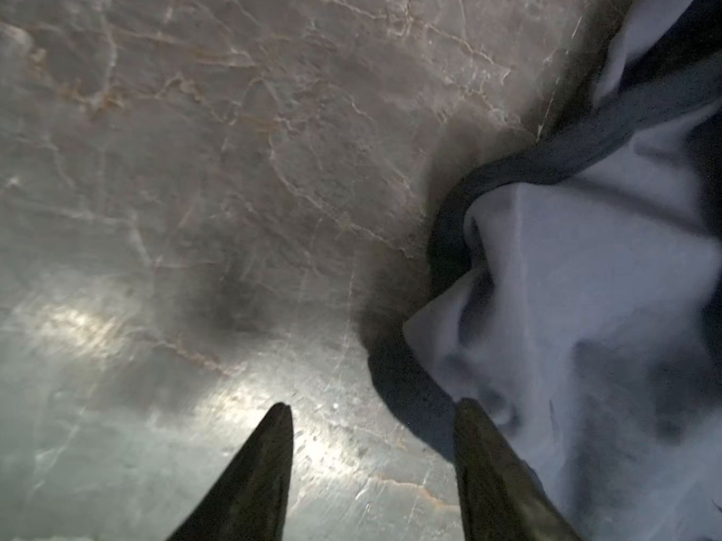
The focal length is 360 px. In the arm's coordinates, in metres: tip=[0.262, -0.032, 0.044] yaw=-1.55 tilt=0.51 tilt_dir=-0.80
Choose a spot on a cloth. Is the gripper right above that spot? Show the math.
Cloth: pixel (658, 315)
Spot straight below the gripper: (333, 371)
Offset right in the picture: about 0.106 m
Offset up in the picture: about 0.017 m
Picture right, in the arm's axes = (cos(yaw), sin(yaw)) = (cos(-1.55), sin(-1.55)) = (0.021, -1.000)
Picture up, in the arm's axes = (-sin(yaw), cos(yaw)) = (1.000, 0.021)
Move = offset right * picture right + offset up * picture up = 0.106 * (0.021, -1.000) + 0.017 * (1.000, 0.021) = (0.019, -0.106) m
Goal = tip + move = (0.262, -0.032) + (0.019, -0.106) = (0.281, -0.138) m
Length of the move = sqrt(0.019^2 + (-0.106)^2) = 0.108 m
Lined up (within 0.02 m)? 0.108 >= 0.02, so no
